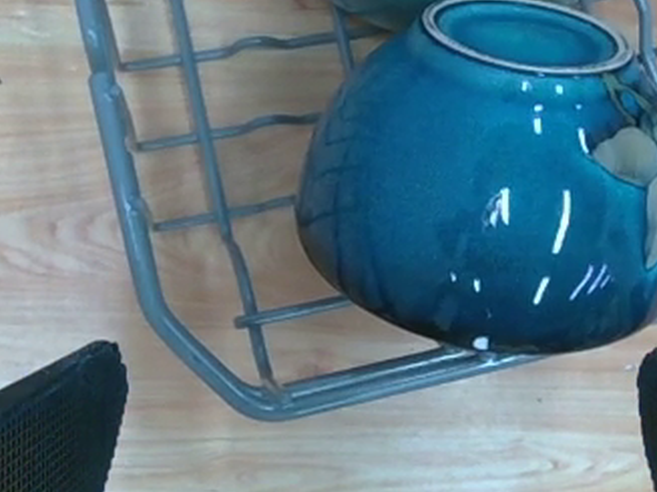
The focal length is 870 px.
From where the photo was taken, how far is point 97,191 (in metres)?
0.31

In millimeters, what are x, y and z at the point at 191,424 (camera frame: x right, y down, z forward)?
(-48, 64, 312)

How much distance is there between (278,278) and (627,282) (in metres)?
0.14

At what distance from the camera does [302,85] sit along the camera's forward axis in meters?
0.33

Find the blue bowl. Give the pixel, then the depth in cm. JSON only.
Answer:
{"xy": [493, 183], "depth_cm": 21.3}

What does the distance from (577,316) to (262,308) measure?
0.439ft

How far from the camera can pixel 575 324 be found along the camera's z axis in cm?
21.9

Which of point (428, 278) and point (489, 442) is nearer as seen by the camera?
point (428, 278)

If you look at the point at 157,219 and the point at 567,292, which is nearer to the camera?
the point at 567,292

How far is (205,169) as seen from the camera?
0.32 meters

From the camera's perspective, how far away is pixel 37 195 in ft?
1.01

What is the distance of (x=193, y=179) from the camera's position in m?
0.32

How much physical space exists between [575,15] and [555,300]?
90 mm

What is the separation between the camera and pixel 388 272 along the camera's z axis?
225 mm

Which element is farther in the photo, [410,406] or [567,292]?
[410,406]

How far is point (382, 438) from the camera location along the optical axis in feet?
1.06

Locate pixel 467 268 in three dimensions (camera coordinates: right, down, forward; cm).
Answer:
(3.5, 0.6, 21.4)

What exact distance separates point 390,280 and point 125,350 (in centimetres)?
12.5
